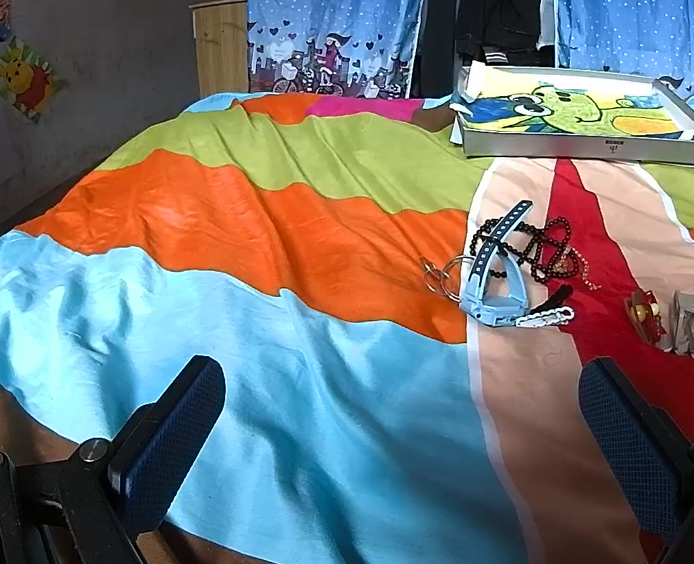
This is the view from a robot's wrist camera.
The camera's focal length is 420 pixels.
> Depth estimate for the grey clasp near (691, 322), please. Use cm.
25.2 cm
> Could you figure out which of the shallow tray near (588, 151) and the red trinket near (646, 315) is farther away?
the shallow tray
> How far apart, point to point, are the white clip near (547, 317) and the shallow tray near (588, 151) in cm?
22.3 cm
> the white clip near (547, 317) further than 20 cm from cam
True or false?
true
> For this image, determine the depth of the bed near (286, 394). Use cm.
24.9 cm
